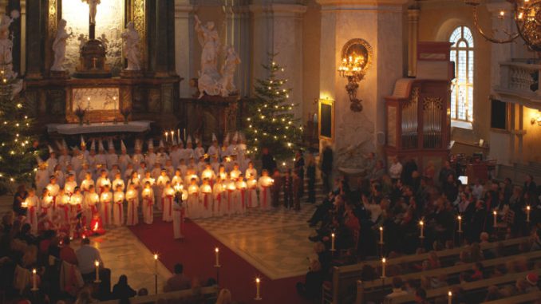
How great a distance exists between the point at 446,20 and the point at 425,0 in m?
1.46

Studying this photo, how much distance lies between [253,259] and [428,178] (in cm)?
553

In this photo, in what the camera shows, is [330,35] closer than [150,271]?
No

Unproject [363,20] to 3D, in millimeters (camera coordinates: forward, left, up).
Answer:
(23688, -2735, 3874)

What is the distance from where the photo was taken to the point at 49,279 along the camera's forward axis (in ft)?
42.5

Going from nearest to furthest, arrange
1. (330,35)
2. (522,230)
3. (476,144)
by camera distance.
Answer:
(522,230), (330,35), (476,144)

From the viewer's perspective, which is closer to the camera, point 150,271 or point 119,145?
point 150,271

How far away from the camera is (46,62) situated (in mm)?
25891

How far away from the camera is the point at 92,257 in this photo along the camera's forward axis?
1417cm

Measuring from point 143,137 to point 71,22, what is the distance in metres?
4.67

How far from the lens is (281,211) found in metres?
21.5

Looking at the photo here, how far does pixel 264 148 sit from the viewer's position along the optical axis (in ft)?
78.4

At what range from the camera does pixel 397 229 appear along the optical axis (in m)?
16.3

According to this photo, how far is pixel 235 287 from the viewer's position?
584 inches

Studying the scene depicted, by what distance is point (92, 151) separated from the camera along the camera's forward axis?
70.3ft

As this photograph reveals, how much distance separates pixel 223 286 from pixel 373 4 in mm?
11662

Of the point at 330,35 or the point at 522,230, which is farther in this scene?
the point at 330,35

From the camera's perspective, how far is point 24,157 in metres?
20.4

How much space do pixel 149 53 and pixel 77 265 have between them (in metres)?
14.5

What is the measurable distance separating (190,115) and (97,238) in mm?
10004

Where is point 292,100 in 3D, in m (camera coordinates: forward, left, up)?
(30.12, -0.82, 1.94)

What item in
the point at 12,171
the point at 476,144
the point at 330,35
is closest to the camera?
the point at 12,171

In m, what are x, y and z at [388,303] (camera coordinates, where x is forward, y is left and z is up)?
(11.05, -1.62, -2.08)
